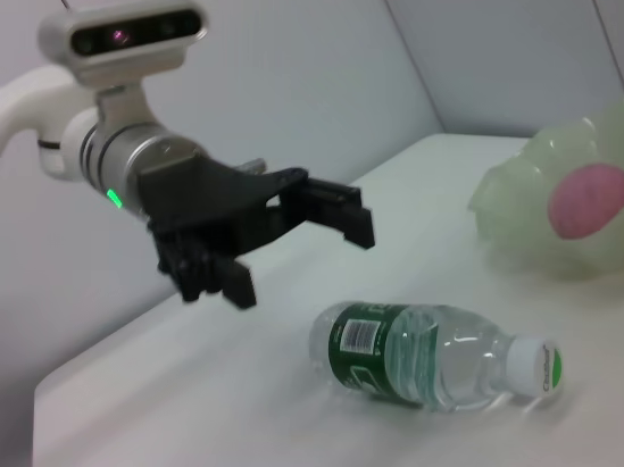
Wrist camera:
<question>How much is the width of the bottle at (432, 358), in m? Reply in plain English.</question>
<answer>Probably around 0.063m.</answer>
